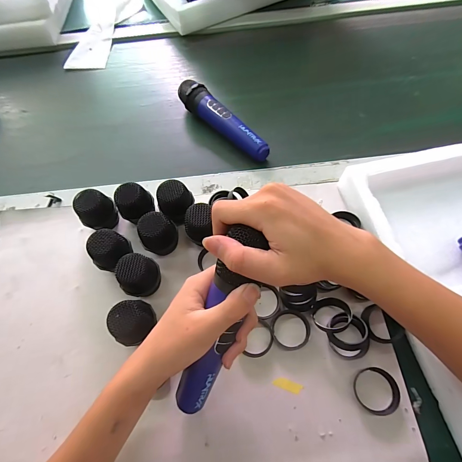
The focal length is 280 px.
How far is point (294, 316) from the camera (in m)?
0.322
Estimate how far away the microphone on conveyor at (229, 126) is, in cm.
46.8
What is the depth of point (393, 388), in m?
0.287
